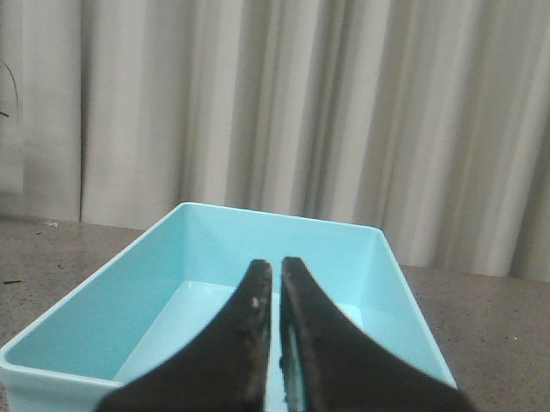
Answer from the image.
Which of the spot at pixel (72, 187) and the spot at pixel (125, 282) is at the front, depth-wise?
the spot at pixel (125, 282)
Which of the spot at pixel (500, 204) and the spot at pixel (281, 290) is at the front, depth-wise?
the spot at pixel (281, 290)
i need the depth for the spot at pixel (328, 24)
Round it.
around 63cm
